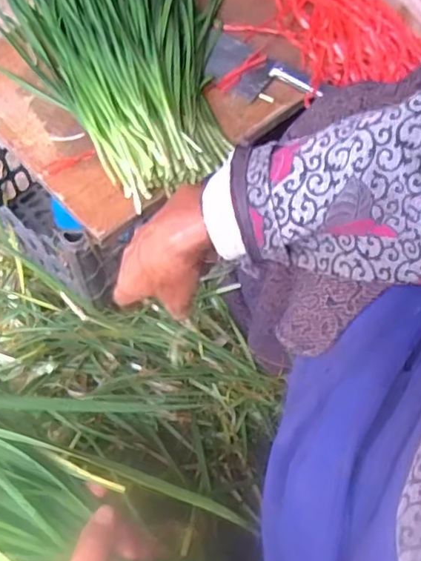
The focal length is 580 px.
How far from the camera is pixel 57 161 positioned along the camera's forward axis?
27.77 inches

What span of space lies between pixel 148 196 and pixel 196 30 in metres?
0.263

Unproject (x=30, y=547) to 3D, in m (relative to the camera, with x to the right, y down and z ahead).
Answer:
(-0.120, 0.178, 0.382)

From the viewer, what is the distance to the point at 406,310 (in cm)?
41.4

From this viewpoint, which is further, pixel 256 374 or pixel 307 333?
pixel 256 374

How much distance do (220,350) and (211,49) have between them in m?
0.411

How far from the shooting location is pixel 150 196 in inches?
26.75

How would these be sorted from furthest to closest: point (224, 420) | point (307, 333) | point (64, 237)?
point (224, 420) → point (64, 237) → point (307, 333)

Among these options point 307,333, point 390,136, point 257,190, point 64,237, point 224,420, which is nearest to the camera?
point 390,136

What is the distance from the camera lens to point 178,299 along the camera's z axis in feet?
1.549

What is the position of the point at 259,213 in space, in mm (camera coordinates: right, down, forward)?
(34, -45, 396)

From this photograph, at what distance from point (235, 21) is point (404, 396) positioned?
64.8 centimetres

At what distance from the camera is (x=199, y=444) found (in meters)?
0.722

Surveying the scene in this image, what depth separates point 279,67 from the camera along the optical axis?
2.499ft

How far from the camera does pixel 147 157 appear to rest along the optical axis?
637 mm

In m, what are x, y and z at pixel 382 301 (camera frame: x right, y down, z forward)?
(0.123, 0.016, 0.418)

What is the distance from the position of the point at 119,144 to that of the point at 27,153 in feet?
0.447

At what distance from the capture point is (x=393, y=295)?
1.365ft

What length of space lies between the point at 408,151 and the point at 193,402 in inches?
18.90

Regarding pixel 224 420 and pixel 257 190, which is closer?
pixel 257 190

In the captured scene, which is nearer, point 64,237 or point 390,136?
point 390,136

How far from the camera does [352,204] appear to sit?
376 millimetres

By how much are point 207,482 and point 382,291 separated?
0.359 m
